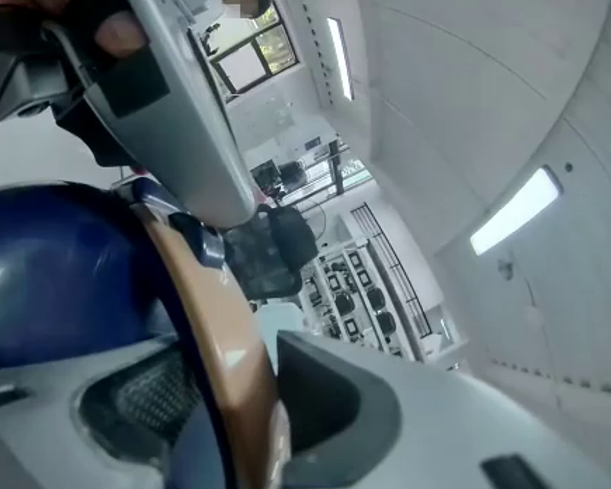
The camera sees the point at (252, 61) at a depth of 3088 mm.
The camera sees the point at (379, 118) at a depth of 2919 mm.
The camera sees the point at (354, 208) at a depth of 8343 mm.
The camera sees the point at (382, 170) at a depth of 3711 mm.
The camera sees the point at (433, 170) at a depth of 2485 mm.
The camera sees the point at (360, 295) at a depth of 2987 mm.
